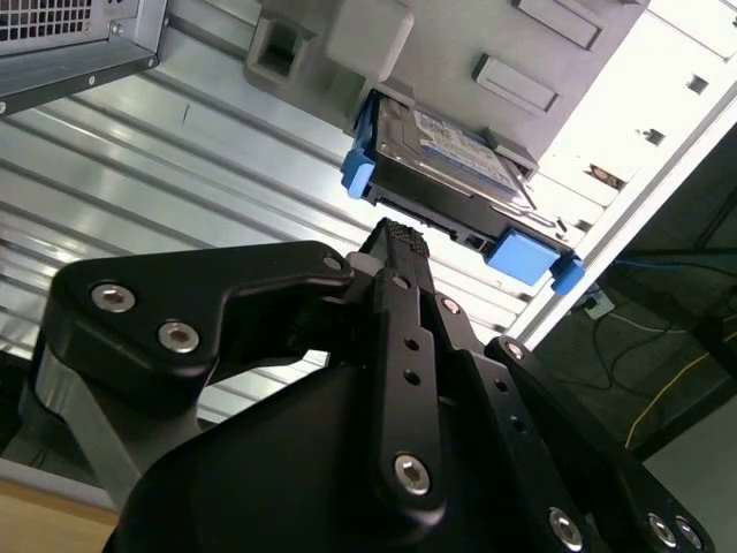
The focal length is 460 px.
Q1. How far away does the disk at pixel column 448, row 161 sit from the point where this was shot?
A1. 22.1cm

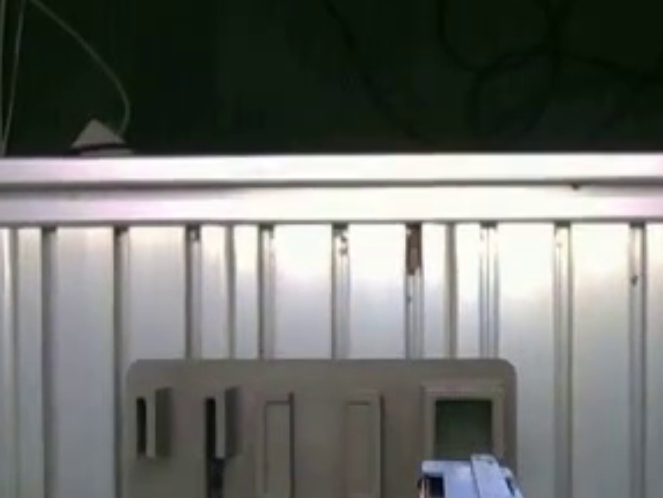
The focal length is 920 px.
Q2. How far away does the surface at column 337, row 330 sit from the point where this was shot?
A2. 50.0cm

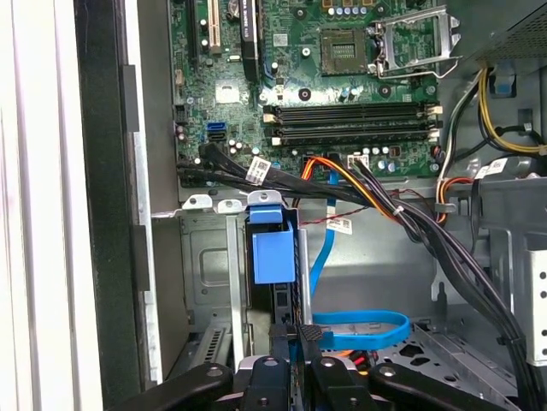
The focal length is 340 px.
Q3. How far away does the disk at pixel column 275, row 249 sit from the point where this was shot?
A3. 17.5cm

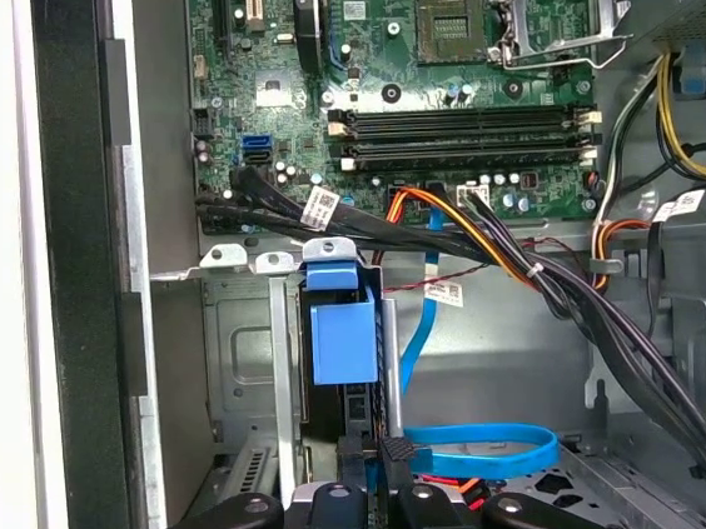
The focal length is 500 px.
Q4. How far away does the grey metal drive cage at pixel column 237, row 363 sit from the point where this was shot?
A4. 31.5cm

